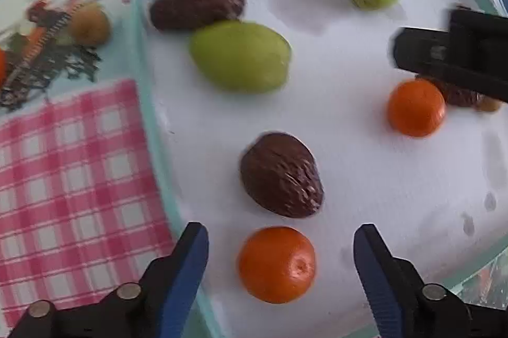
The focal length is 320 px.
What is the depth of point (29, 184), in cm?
13.9
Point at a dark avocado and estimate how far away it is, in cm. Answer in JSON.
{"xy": [281, 174], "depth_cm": 14.2}
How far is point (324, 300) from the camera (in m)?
0.156
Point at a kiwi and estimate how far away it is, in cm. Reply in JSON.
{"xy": [91, 25], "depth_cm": 15.7}
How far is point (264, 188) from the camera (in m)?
0.142
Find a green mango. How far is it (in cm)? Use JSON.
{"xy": [239, 56], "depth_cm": 14.9}
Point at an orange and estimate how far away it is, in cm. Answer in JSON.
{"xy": [276, 264], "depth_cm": 12.8}
